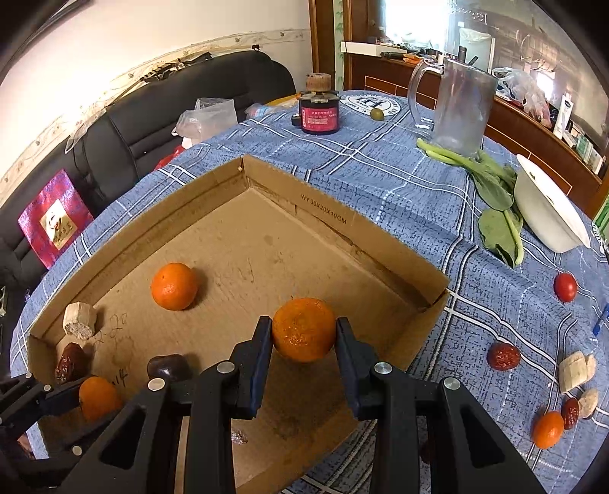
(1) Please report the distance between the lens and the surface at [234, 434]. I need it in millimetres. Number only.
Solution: 102
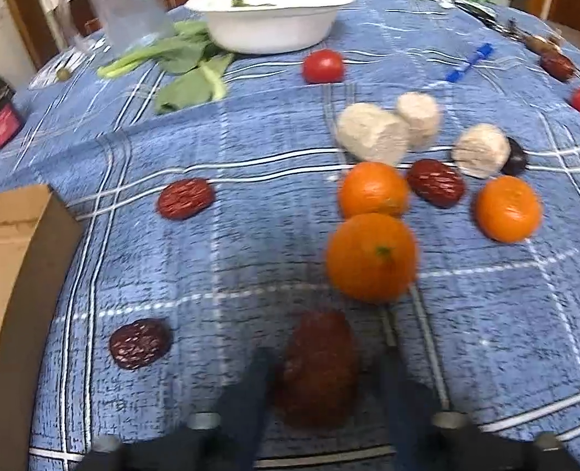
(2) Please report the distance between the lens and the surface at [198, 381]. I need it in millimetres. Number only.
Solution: 121
